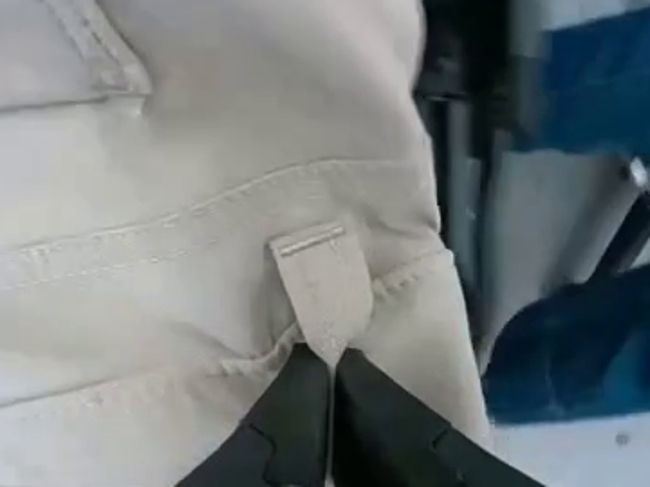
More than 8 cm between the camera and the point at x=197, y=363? Yep.
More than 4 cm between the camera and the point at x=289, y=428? Yep.
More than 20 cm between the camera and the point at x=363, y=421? Nope.
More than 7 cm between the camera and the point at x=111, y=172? Yep.
